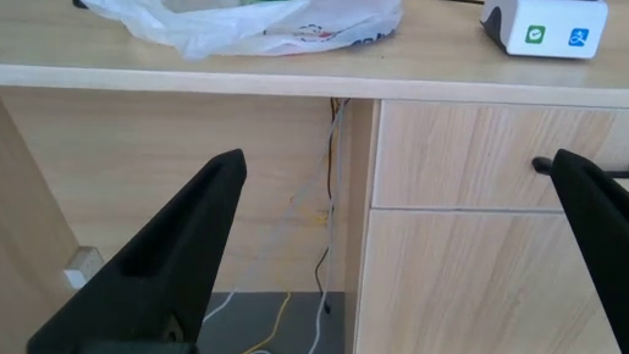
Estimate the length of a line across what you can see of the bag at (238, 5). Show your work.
Real size ≈ 28.9 cm
Edges: (86, 5), (401, 5)
Size in the image = 401 - 86 = 315 px
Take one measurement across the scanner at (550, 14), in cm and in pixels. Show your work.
Real size ≈ 13.2 cm
Edges: (482, 8), (607, 19)
Size in the image = √((607 - 482)² + (19 - 8)²) = 125 px
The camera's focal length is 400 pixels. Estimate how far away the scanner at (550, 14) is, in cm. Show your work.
Distance from the camera = focal length · real size / size in the image = 400 · 13.2 / 125 = 42.2 cm
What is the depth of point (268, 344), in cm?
114.1
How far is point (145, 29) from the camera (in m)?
0.330
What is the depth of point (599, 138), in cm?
40.1
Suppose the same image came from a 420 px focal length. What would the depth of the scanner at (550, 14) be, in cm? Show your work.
Distance from the camera = focal length · real size / size in the image = 420 · 13.2 / 125 = 44.4 cm
